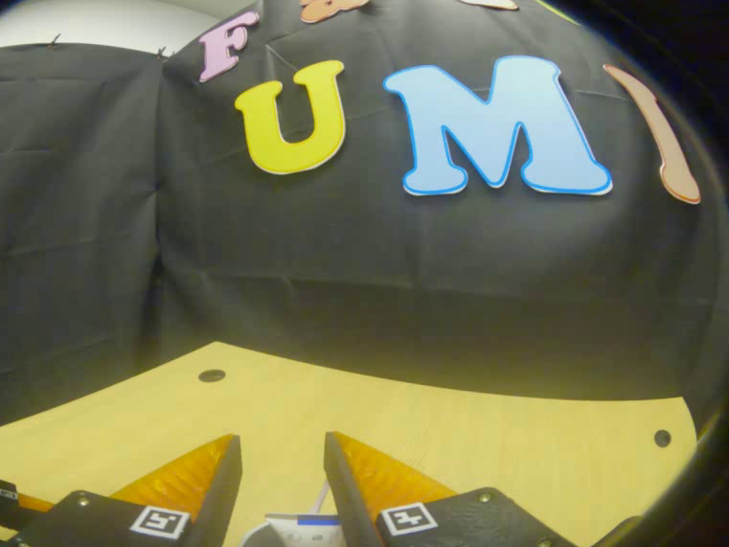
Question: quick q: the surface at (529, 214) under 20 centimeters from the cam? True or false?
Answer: False

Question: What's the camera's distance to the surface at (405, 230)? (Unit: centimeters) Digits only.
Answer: 53.8

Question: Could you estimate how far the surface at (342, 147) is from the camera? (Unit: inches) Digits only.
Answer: 22.7

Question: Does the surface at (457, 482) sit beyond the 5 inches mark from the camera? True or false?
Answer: True

